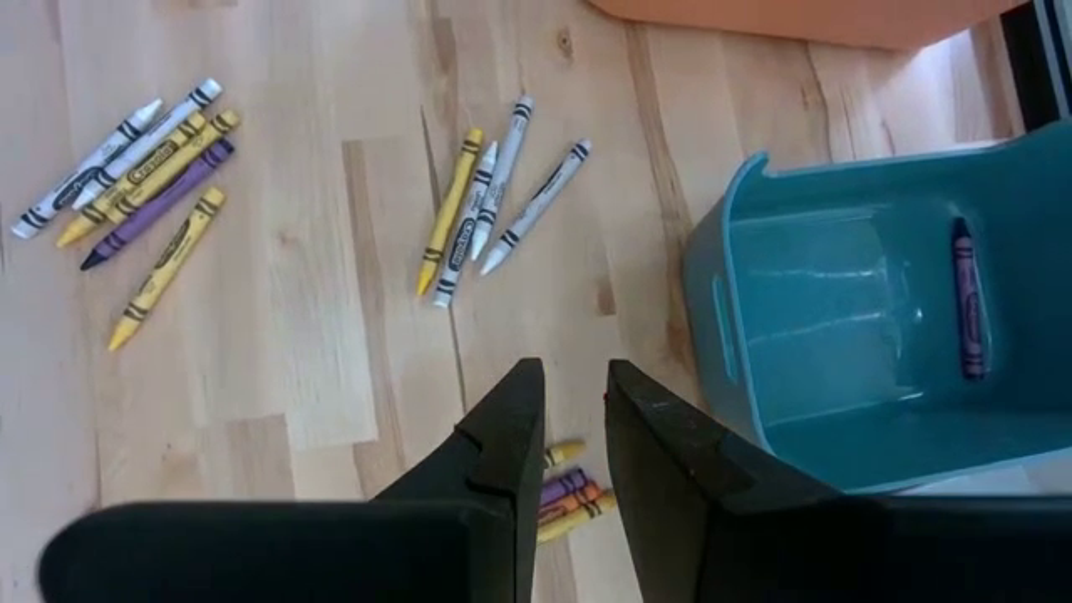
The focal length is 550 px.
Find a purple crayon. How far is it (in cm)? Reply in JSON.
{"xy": [136, 225], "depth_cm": 26.5}
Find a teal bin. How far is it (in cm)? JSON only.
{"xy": [821, 287], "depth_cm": 30.4}
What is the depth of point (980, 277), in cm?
30.9
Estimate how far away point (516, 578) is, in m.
0.063
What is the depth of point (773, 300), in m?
0.300
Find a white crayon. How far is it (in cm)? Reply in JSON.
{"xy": [566, 168], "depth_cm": 29.1}
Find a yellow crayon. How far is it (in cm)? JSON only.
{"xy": [210, 201], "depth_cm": 27.0}
